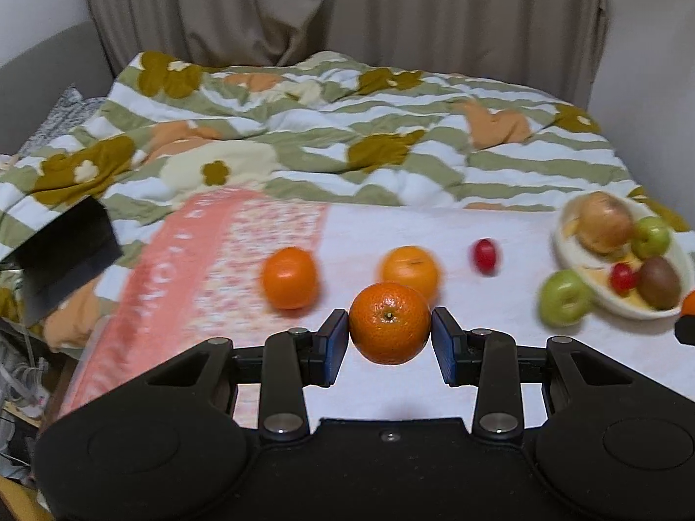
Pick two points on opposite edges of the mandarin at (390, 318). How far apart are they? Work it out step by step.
Actual size ~ 3.3 cm
Edge pixels: (390, 282), (390, 365)
Size in the image = 365 - 282 = 83 px
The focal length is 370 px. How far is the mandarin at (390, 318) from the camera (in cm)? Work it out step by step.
Distance = focal length * actual size / size in the image = 370 * 3.3 / 83 = 14.7 cm
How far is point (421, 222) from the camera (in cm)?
41.8
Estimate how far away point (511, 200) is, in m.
0.728
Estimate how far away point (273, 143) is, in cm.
80.0
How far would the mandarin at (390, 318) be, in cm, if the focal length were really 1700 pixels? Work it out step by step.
Distance = focal length * actual size / size in the image = 1700 * 3.3 / 83 = 67.6 cm
